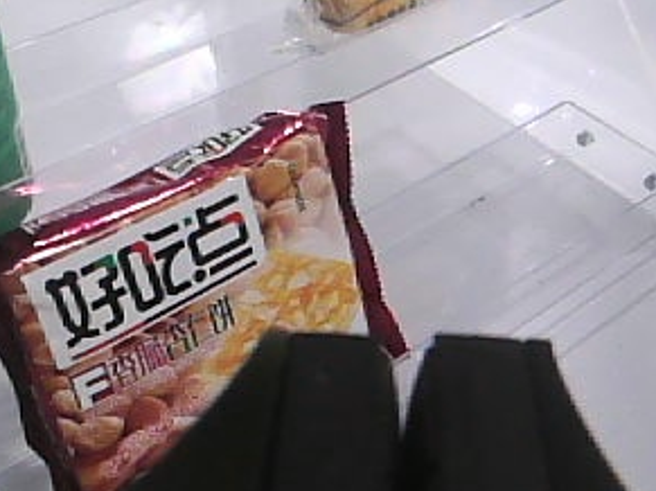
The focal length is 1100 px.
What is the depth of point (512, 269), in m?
0.521
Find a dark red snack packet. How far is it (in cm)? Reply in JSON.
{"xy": [122, 305], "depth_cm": 35.7}
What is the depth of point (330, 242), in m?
0.408
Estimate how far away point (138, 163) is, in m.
0.386
